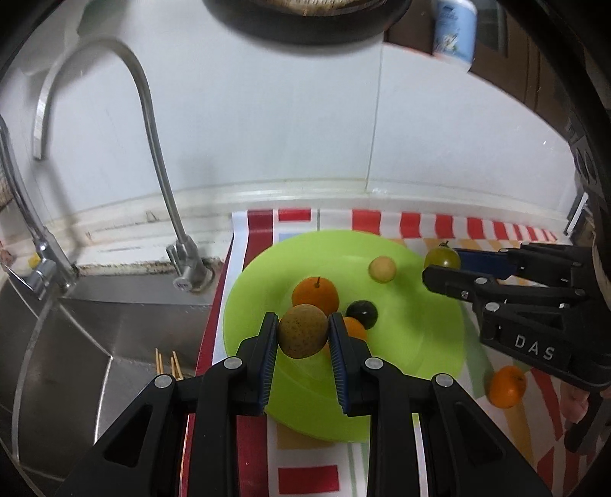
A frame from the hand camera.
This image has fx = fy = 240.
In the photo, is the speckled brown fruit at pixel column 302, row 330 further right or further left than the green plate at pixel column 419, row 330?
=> Left
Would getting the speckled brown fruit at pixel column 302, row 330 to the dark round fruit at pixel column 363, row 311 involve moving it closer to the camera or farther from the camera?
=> Farther
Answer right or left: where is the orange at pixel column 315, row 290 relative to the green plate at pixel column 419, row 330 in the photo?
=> Left
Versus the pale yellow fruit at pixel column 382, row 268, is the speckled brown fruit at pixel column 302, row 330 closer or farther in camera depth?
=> Closer
